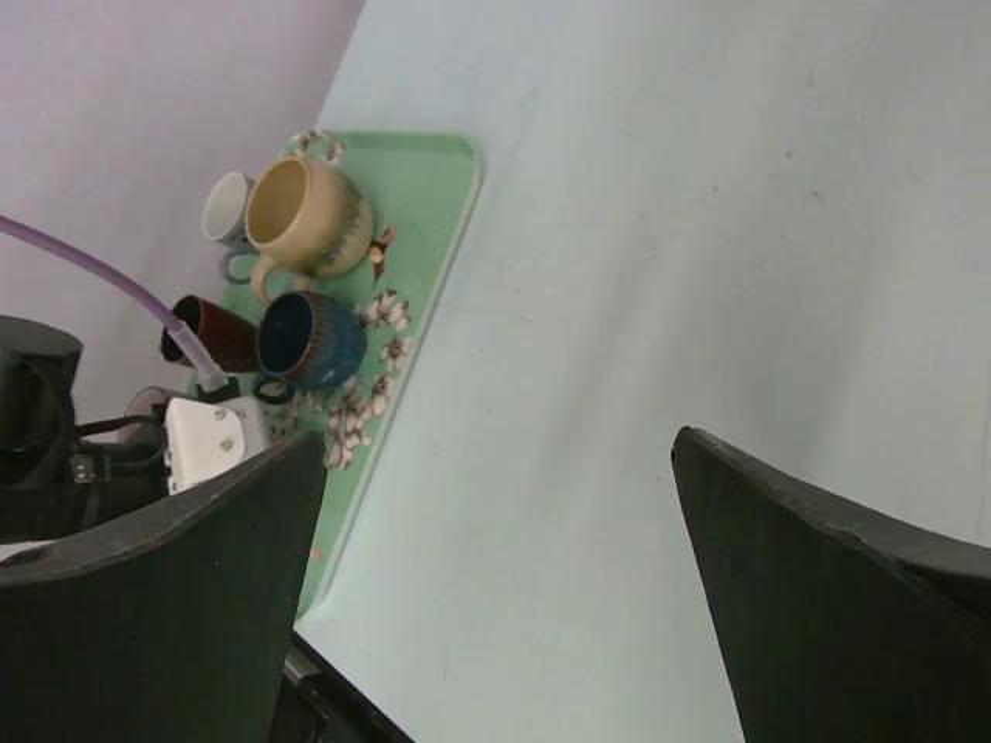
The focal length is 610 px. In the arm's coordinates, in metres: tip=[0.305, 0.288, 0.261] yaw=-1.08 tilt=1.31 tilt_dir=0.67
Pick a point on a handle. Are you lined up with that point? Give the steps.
Handle: at (256, 285)
Spot straight below the gripper: (745, 533)
Error right in the picture ≈ -0.355 m
Error up in the picture ≈ 0.224 m
Picture right, in the arm's axes = (cos(yaw), sin(yaw)) = (cos(-1.08), sin(-1.08)) = (0.471, -0.882)
Picture up, in the arm's axes = (-sin(yaw), cos(yaw)) = (0.882, 0.471)
Move = error right × picture right + error up × picture up = -0.355 × (0.471, -0.882) + 0.224 × (0.882, 0.471) = (0.030, 0.419) m
New position = tip + move = (0.305, 0.288) + (0.030, 0.419) = (0.335, 0.707) m
Distance to move = √(0.030² + 0.419²) = 0.420 m
Lined up (within 0.02 m)? 0.420 ≥ 0.02, so no
